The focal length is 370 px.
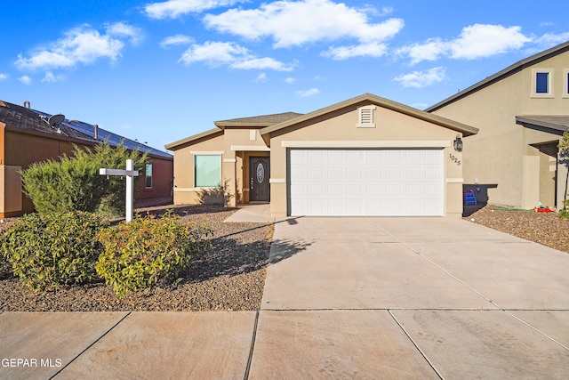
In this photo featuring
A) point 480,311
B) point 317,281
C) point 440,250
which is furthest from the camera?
point 440,250

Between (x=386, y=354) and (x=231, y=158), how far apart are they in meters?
13.7

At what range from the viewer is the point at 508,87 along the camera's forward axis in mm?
15695

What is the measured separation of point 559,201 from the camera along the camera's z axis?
44.3ft

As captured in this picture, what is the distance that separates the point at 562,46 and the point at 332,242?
13.6 m

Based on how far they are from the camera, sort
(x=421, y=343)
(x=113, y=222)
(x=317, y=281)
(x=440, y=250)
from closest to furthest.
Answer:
(x=421, y=343) → (x=317, y=281) → (x=440, y=250) → (x=113, y=222)

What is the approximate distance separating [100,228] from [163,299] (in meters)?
1.64

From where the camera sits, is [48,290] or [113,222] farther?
[113,222]

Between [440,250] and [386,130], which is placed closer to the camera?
[440,250]

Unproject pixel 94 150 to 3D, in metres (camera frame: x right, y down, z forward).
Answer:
(-8.20, -1.69, 16.16)

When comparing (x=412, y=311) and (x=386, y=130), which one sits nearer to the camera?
(x=412, y=311)

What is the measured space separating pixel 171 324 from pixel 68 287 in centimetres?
208

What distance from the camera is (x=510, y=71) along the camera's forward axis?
50.5 ft

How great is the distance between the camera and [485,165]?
17562mm

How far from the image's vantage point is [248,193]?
1786cm

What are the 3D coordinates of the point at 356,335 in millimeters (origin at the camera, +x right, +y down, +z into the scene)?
(728, 1465, 3756)

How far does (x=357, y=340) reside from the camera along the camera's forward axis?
3652 mm

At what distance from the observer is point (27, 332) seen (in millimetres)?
3775

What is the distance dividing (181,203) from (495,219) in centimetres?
1268

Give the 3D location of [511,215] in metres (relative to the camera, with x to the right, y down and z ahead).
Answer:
(7.70, 0.87, 12.66)

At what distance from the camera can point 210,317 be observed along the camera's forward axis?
13.7 ft

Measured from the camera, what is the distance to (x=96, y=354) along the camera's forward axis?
11.0ft

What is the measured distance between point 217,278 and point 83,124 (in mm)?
22006
